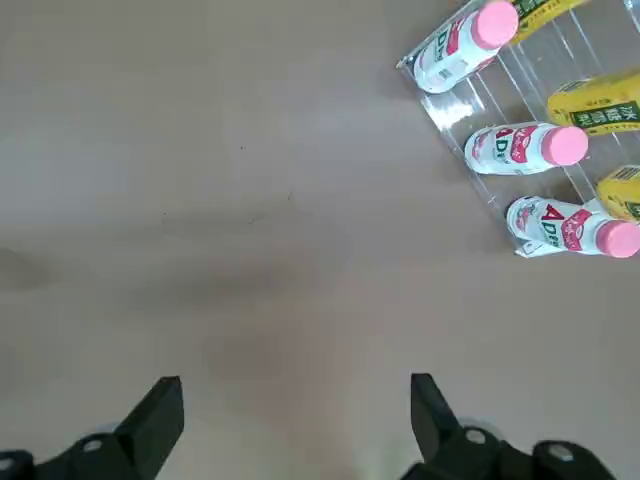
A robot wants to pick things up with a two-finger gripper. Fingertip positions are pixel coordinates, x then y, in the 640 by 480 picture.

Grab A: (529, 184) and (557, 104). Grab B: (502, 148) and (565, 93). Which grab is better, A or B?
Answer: A

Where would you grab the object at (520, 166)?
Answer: [[540, 178], [543, 115]]

